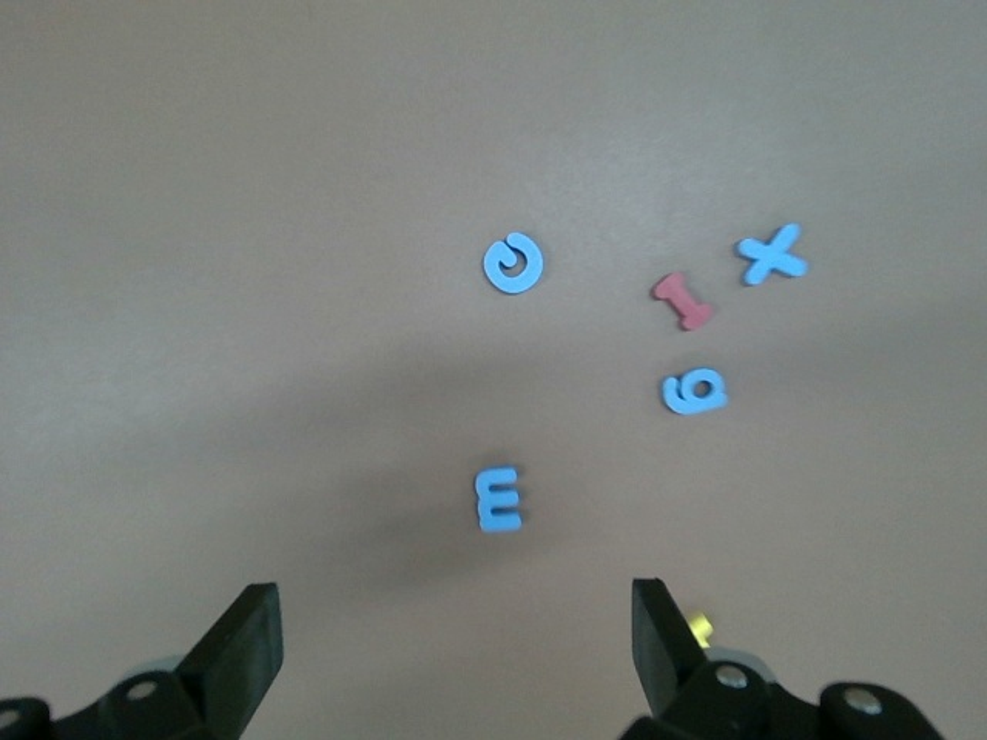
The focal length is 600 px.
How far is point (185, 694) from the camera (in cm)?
10.3
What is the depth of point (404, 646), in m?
0.377
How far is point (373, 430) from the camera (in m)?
0.357
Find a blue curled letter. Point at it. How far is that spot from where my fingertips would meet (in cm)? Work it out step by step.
Where the fingertips would meet: at (457, 589), depth ≈ 16.4 cm
Blue curled letter: at (680, 396), depth ≈ 34.4 cm
Forward = object depth - fingertip depth = 34.4 - 16.4 = 18.0 cm
Right of the fingertips ≈ 11.7 cm
Down from the fingertips ≈ -4.6 cm
Straight-line distance = sqrt(forward^2 + right^2 + down^2) = sqrt(18.0^2 + 11.7^2 + (-4.6)^2) = 22.0 cm
